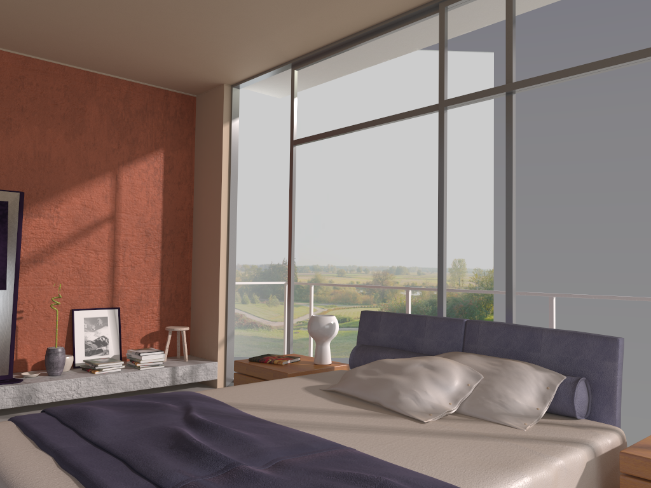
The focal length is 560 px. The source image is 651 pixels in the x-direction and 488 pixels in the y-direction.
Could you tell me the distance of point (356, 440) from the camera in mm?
2203

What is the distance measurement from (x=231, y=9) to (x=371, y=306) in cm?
1927

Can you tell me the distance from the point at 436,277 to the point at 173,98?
59.7 ft

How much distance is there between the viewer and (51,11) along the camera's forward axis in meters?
4.28

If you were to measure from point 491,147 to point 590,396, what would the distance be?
21955 millimetres

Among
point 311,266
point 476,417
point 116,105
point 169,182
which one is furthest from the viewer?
point 311,266

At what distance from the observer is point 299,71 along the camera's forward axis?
18.1 feet

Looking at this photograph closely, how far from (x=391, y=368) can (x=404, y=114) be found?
211 cm

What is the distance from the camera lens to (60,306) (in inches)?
209

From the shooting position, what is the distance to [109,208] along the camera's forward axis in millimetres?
5631

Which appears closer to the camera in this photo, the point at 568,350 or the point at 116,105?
the point at 568,350

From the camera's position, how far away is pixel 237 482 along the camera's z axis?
167cm

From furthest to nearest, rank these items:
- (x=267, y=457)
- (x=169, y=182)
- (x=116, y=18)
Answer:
(x=169, y=182)
(x=116, y=18)
(x=267, y=457)

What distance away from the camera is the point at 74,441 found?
210cm

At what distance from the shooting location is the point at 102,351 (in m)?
5.47

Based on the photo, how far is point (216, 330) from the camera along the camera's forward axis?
5805 millimetres

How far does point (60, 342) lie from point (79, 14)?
2912 mm

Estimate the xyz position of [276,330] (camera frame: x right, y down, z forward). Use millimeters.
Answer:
(-1949, 3477, 22589)

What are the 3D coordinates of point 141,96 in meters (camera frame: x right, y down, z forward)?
(-1.92, -1.54, 5.89)

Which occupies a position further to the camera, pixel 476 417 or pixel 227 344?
pixel 227 344

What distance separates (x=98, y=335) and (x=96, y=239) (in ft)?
3.09

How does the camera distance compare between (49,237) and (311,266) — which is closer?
(49,237)

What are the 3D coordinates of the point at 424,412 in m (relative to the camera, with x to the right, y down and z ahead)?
(0.45, 0.77, 2.57)
